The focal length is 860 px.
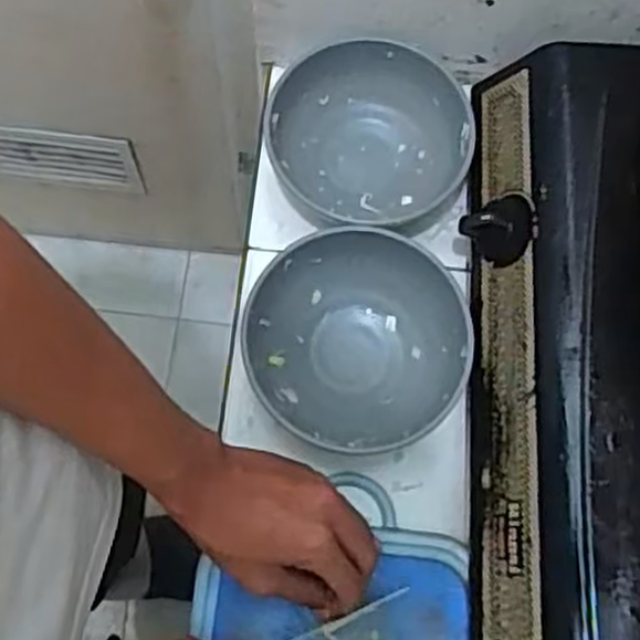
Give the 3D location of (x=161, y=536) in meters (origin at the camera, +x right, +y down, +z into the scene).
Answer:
(-0.253, 0.340, 1.434)

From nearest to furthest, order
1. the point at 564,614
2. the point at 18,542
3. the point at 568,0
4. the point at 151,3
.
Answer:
the point at 18,542 → the point at 564,614 → the point at 568,0 → the point at 151,3

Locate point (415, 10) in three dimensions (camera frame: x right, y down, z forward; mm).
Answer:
(75, -244, 647)

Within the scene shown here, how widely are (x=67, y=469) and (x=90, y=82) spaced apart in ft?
2.18

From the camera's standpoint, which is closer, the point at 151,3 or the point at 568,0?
the point at 568,0

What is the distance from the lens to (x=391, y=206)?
693 millimetres

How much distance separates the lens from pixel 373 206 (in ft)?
2.30

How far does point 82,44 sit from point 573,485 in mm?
726

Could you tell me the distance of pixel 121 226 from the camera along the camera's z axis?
1408mm

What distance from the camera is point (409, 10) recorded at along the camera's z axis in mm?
648

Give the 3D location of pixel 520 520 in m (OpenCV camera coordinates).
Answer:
(0.129, 0.127, 0.577)

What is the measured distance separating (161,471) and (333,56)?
1.206ft

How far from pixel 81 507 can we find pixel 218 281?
3.408 feet

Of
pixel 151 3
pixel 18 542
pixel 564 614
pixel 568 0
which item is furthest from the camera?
pixel 151 3

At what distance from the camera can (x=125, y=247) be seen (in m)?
1.54

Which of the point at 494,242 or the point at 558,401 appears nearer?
the point at 558,401

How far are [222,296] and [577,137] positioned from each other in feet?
3.34

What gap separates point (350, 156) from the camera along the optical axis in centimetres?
71.7

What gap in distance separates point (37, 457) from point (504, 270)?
1.117 feet

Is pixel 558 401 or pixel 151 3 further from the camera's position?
pixel 151 3

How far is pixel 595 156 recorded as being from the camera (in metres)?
0.57

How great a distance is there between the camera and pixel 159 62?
956 mm

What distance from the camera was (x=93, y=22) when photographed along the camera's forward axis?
0.90 meters
